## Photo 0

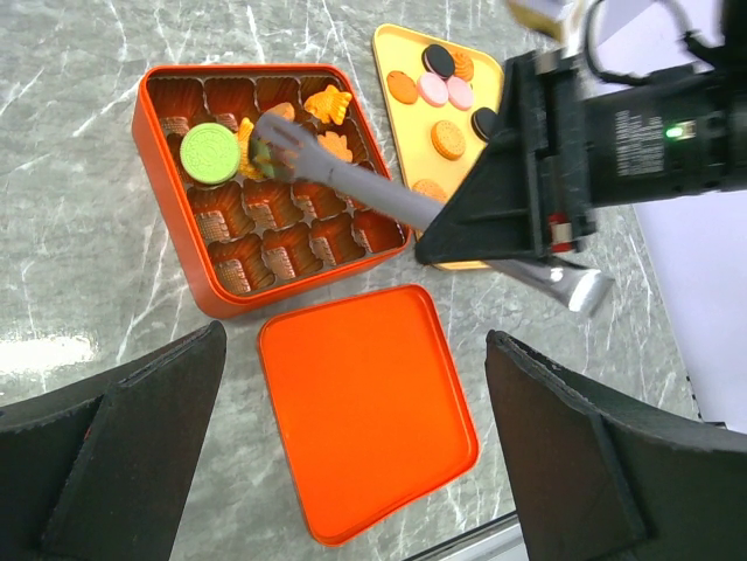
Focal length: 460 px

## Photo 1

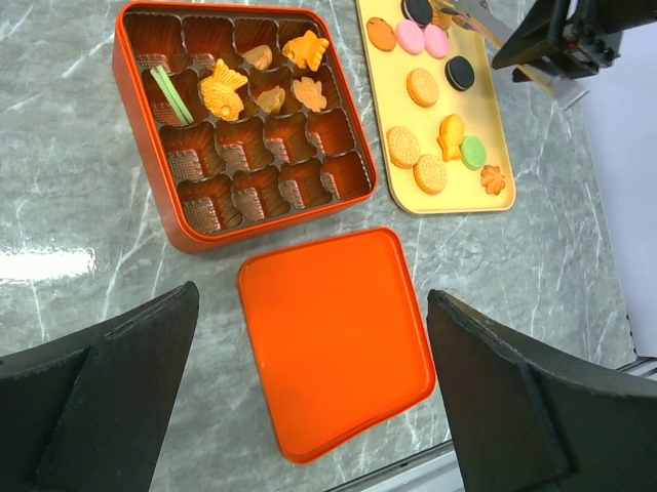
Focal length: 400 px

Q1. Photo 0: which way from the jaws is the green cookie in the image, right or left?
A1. left

